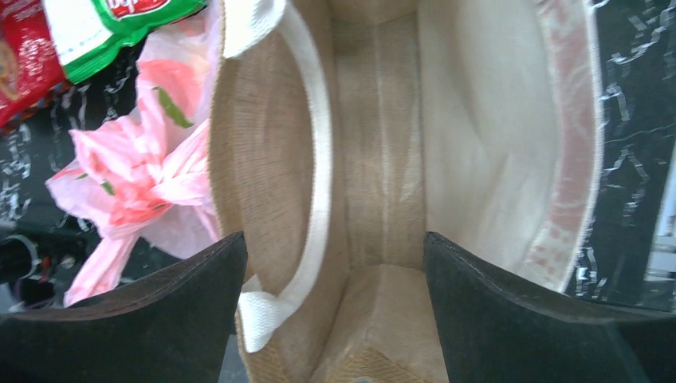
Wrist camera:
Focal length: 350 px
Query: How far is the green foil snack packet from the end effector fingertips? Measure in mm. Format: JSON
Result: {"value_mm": 367}
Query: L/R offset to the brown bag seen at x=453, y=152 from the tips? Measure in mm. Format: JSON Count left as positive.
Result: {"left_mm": -120}
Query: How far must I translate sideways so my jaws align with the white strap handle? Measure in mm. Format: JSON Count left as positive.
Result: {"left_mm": 37}
